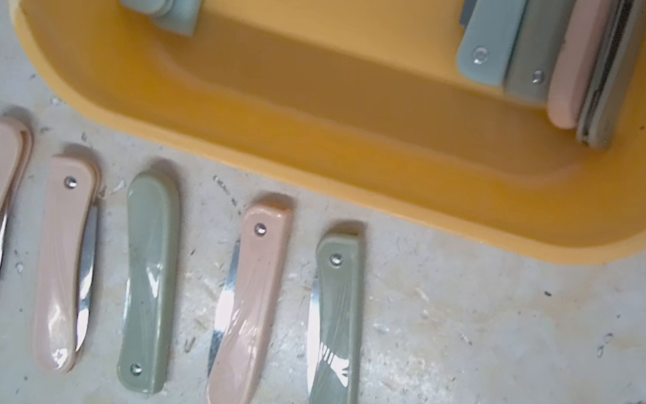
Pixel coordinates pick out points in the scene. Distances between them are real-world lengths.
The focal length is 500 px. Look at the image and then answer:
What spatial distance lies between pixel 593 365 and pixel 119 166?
23.8cm

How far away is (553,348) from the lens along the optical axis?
0.759 feet

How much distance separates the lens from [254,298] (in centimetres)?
24.5

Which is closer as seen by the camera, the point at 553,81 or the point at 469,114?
the point at 553,81

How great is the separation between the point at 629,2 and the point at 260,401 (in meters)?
0.235

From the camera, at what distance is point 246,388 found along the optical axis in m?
0.255

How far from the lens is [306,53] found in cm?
21.8

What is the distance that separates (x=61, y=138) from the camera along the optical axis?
0.253 meters

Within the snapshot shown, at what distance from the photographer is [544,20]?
187mm

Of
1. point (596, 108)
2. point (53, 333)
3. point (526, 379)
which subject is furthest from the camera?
point (53, 333)

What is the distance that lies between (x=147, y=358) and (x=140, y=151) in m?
0.091

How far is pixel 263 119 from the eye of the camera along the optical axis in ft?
0.685

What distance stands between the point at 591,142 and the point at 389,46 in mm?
92

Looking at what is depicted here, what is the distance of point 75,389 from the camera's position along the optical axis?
0.276 metres

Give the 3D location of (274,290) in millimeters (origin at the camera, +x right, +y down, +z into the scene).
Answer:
(-20, 37, 244)

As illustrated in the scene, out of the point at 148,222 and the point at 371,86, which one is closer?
the point at 371,86

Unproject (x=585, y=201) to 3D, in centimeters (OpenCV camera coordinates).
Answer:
(10.5, 0.0, 18.9)

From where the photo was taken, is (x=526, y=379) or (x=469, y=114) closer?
(x=469, y=114)

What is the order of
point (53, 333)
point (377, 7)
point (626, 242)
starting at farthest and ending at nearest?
point (53, 333)
point (377, 7)
point (626, 242)

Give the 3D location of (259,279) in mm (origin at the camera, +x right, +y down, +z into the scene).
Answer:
(-27, 31, 242)

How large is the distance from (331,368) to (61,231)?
0.139m

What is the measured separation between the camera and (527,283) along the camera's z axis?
0.744 feet

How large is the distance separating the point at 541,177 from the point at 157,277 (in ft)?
0.589
